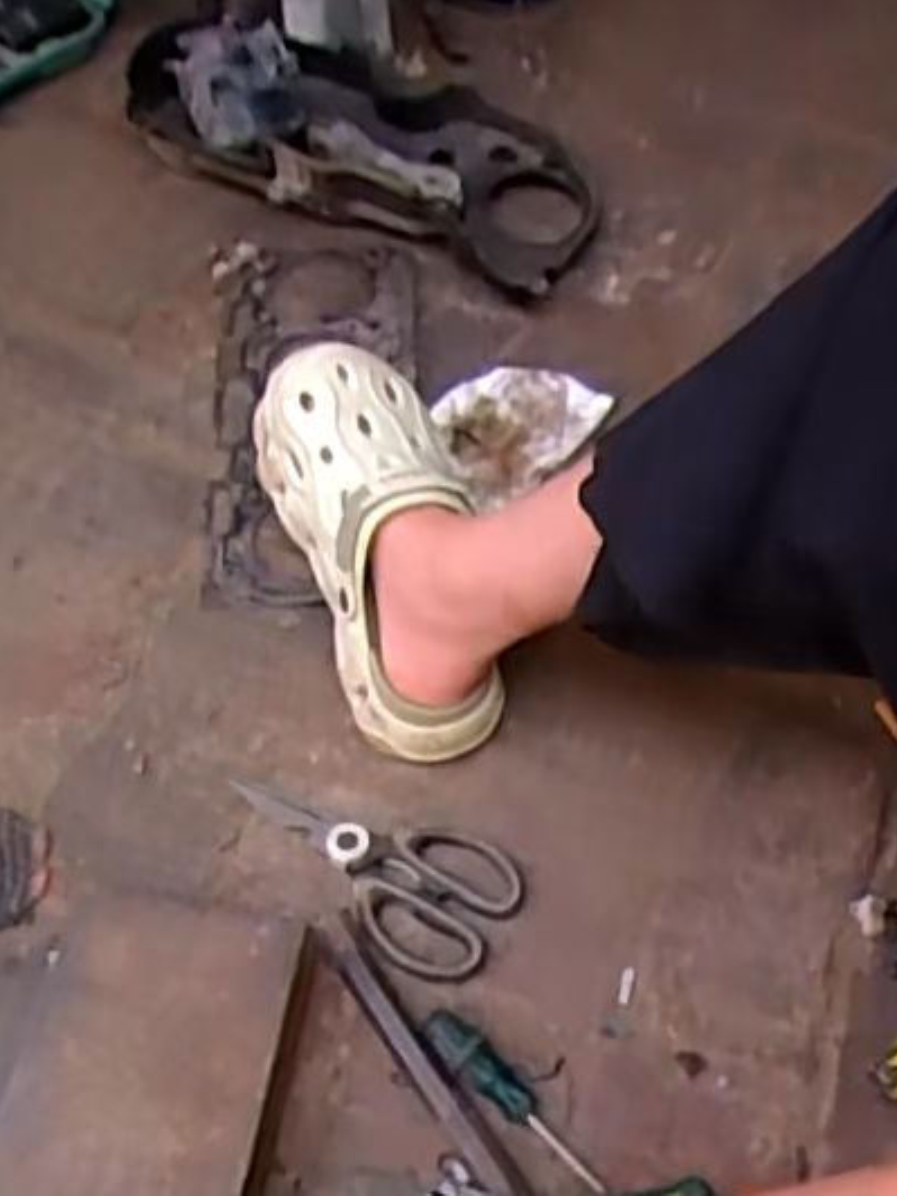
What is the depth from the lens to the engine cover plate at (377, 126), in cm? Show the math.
Edges: (134, 53), (595, 233)
Real size parallel to the image plane ≈ 39.5 cm
Apparent size = √((595 − 134)² + (233 − 53)²) = 495 px
Focal length ≈ 1330 px
Distance = focal length × real size ÷ apparent size = 1330 × 39.5 ÷ 495 = 106.1 cm
